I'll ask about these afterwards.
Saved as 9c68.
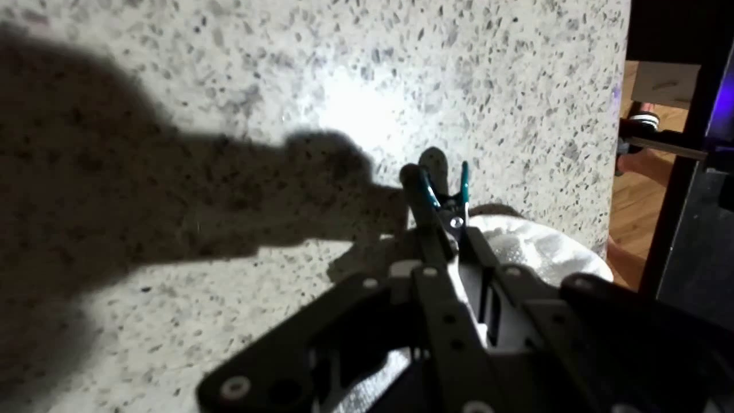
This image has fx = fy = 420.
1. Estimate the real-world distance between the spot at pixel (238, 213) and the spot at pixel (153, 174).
roughly 3.2 centimetres
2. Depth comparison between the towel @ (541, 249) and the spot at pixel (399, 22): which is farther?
I think the towel @ (541, 249).
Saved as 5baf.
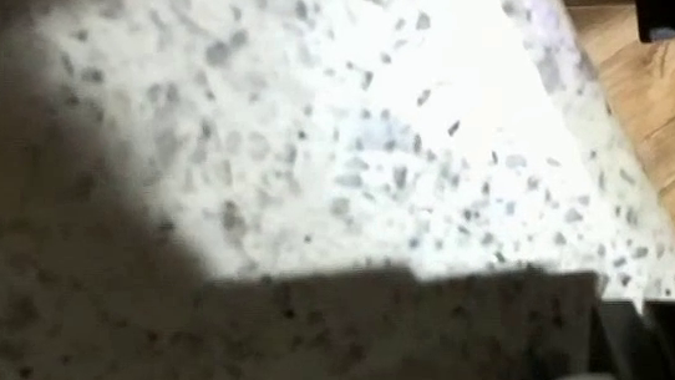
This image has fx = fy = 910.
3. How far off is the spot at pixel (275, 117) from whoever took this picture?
15.9 centimetres, roughly.
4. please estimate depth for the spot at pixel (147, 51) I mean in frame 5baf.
About 15.3 centimetres.
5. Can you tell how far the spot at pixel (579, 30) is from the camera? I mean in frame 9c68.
19.6 centimetres from the camera.
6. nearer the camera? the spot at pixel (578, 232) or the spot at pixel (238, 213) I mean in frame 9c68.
It's the spot at pixel (238, 213).
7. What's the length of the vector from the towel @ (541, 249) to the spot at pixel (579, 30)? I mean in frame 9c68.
Just about 10.6 centimetres.
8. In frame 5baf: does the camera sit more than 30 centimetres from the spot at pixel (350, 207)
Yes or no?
No.
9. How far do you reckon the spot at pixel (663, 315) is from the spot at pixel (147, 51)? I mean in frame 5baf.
Roughly 9.5 centimetres in a straight line.
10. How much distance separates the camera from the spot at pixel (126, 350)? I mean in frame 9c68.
Approximately 16.2 centimetres.
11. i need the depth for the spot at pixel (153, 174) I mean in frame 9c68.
It's 14.3 centimetres away.
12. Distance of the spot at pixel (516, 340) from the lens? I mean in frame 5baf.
The camera is 17.5 centimetres from the spot at pixel (516, 340).
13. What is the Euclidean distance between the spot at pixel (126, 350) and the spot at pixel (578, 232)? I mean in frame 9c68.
About 23.8 centimetres.
